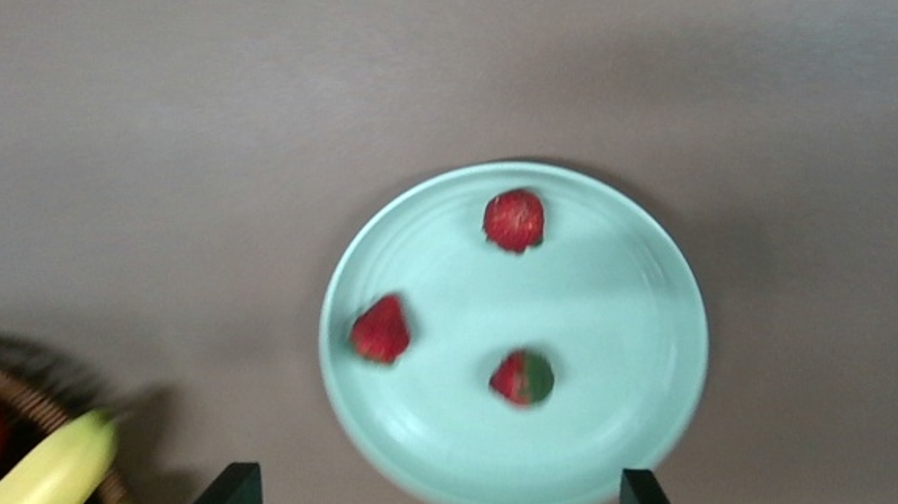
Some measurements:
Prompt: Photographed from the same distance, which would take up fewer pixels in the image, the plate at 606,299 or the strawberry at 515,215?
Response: The strawberry

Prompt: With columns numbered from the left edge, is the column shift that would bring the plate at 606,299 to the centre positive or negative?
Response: Negative

